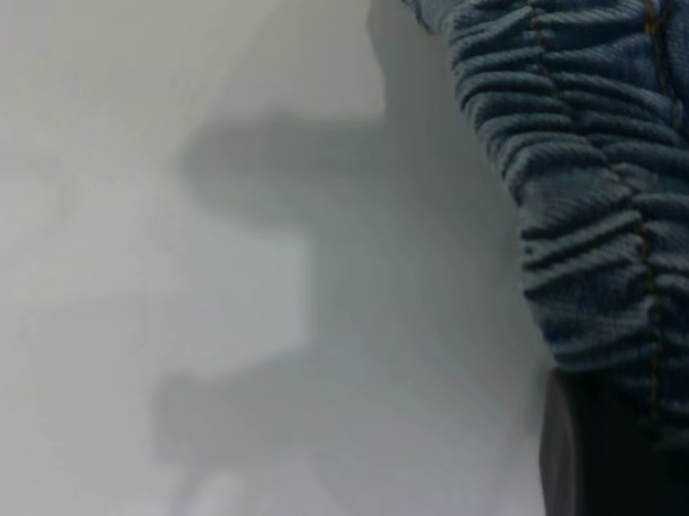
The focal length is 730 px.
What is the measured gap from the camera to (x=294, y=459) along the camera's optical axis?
21.3 centimetres

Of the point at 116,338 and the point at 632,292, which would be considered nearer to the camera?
the point at 632,292

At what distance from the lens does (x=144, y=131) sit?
0.212 meters

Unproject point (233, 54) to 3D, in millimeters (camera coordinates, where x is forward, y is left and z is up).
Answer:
(212, 32, 59)

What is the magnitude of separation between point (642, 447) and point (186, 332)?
0.141 meters

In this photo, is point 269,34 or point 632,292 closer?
point 632,292

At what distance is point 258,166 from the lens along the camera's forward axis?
0.212 m

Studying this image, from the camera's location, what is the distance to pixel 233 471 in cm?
21.3

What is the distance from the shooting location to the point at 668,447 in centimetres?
11.3

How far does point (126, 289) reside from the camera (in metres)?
0.212

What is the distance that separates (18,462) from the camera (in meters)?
0.211

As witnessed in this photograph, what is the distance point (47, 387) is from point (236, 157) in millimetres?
84

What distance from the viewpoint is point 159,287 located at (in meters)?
0.212

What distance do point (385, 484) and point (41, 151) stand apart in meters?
0.137

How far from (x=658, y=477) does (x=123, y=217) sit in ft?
0.530

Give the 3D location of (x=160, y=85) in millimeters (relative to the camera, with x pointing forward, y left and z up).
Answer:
(212, 52, 49)
